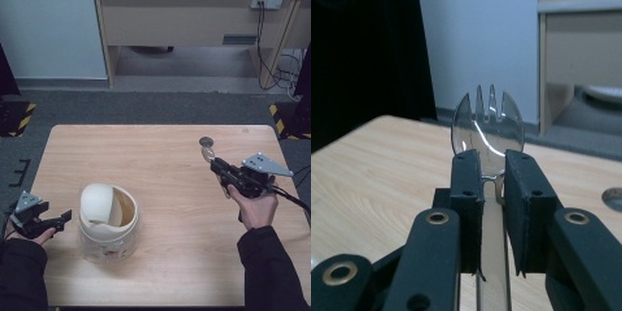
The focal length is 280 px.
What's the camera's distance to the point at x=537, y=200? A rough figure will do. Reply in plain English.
The estimated depth of the point at x=537, y=200 from the camera is 74 mm.
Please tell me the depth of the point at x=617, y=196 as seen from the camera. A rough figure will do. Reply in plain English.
The point at x=617, y=196 is at a depth of 366 mm.
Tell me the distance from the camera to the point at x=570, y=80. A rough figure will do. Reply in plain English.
Relative to the camera, the point at x=570, y=80 sits at a depth of 1432 mm.
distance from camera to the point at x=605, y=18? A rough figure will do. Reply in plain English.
From the look of it, the point at x=605, y=18 is 1197 mm from the camera.
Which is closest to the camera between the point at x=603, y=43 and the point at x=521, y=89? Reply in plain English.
In the depth comparison of the point at x=603, y=43 and the point at x=521, y=89, the closer one is the point at x=603, y=43.
